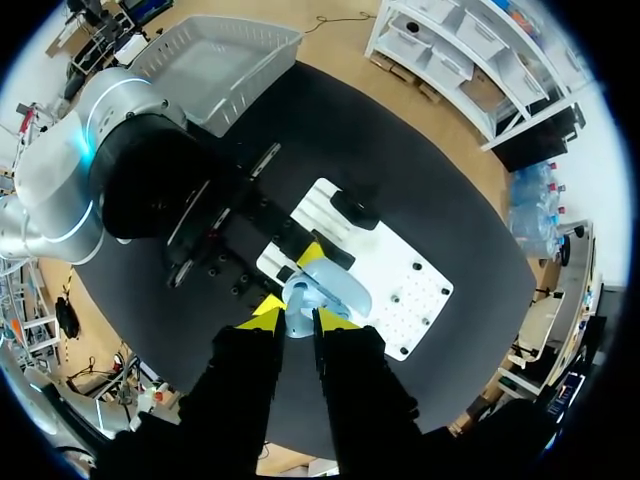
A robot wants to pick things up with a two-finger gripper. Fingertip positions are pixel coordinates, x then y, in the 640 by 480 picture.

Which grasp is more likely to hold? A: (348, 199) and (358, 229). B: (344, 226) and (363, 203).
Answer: B

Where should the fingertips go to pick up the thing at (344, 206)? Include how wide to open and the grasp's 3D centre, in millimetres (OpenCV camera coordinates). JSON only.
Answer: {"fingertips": [[340, 227], [360, 199]], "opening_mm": 49, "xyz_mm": [60, -28, 286]}

